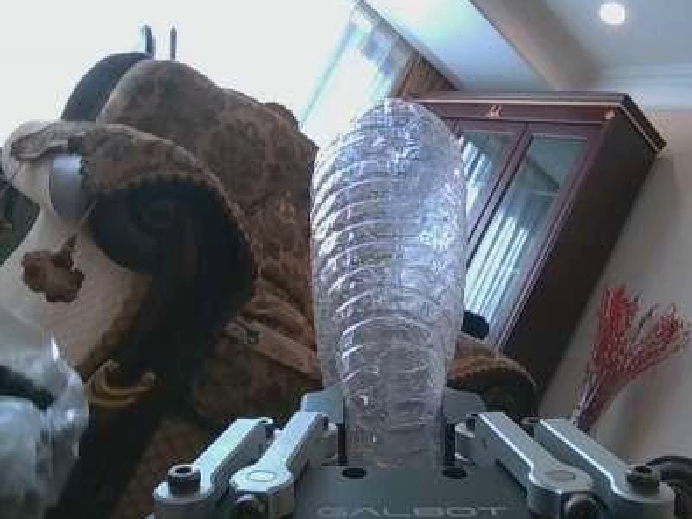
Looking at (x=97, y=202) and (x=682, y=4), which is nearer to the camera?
(x=97, y=202)

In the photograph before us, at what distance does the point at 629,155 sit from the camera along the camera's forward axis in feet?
10.382

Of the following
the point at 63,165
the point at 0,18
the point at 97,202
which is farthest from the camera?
the point at 0,18

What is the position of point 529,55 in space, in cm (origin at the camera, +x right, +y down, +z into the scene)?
(99.4, -110.5, 367.5)

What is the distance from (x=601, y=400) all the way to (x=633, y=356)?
0.755ft

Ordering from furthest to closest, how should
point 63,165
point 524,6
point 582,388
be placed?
point 524,6 → point 582,388 → point 63,165

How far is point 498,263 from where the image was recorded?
10.624ft

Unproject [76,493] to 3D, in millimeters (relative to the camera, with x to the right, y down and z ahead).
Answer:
(-444, 386, 1132)

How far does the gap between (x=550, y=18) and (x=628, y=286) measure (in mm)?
1484

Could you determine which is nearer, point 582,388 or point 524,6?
point 582,388

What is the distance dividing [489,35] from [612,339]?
1.758 m

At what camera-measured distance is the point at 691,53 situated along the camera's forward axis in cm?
327.8

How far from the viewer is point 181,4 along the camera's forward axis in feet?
11.562

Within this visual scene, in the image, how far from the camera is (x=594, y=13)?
11.076 ft

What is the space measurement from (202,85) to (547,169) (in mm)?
2010

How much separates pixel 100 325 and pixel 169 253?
0.168 meters

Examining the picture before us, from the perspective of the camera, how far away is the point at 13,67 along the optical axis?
10.374 feet

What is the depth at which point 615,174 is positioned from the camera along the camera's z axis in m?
3.133

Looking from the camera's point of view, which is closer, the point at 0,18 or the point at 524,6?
the point at 0,18

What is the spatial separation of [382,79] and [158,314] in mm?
3467

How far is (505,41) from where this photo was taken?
3.586 meters

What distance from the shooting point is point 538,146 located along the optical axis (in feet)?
10.999

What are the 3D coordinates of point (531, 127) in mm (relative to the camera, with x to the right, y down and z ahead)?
(928, -662, 3407)
